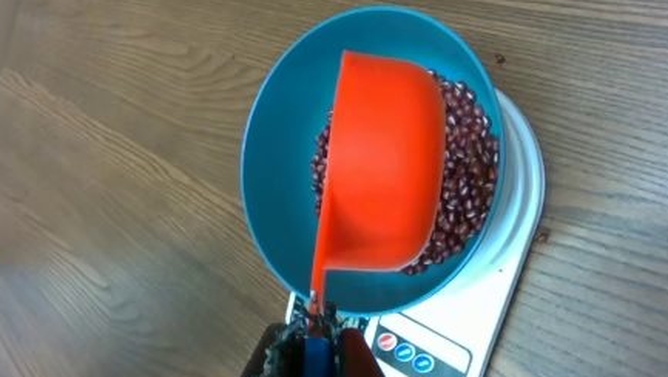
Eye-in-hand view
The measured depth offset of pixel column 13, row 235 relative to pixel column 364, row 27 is 43 centimetres.
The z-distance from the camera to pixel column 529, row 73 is 32 centimetres.
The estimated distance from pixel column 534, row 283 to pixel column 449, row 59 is 15 centimetres.
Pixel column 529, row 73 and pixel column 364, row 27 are 12 centimetres apart.
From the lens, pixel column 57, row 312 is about 63 centimetres away.
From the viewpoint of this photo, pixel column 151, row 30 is 57 centimetres away.
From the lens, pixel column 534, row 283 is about 31 centimetres away.
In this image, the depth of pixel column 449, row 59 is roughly 28 centimetres.
